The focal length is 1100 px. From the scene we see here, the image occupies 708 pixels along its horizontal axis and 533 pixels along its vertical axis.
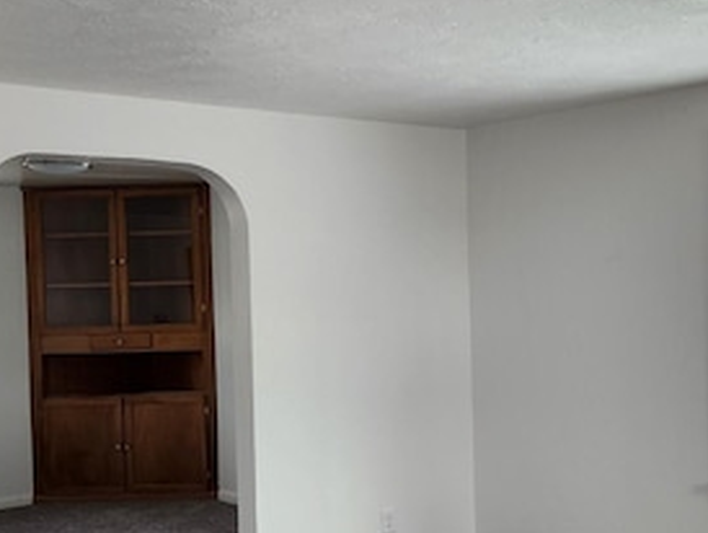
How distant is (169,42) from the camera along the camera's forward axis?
358 cm

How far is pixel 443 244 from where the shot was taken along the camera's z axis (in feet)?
17.9

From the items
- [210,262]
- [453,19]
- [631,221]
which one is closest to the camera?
[453,19]

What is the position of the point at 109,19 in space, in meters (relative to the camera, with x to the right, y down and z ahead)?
(-0.68, -0.70, 3.29)

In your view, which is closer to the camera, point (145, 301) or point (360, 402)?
point (360, 402)

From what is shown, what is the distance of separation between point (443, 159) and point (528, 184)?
507 millimetres

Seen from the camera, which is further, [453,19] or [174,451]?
[174,451]

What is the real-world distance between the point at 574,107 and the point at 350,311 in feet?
4.54

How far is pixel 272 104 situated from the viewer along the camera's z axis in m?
4.76

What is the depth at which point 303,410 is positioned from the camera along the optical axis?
16.4ft

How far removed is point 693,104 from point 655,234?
0.56m

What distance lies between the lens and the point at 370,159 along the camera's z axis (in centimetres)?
522

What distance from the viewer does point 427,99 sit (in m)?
4.62

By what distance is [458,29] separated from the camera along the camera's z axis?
3364mm

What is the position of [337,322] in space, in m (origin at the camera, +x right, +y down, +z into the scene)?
(-0.07, 0.26, 5.10)

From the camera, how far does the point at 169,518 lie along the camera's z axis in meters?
7.02

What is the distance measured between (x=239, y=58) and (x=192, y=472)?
4.52 m

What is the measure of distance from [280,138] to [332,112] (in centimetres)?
25

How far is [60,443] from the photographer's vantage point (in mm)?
7796

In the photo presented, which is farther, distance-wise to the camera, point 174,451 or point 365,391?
point 174,451

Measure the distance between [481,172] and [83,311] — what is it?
348cm

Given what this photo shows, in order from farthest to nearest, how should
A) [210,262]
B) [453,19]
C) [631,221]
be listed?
[210,262], [631,221], [453,19]

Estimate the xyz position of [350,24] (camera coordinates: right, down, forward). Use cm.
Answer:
(0, -71, 331)
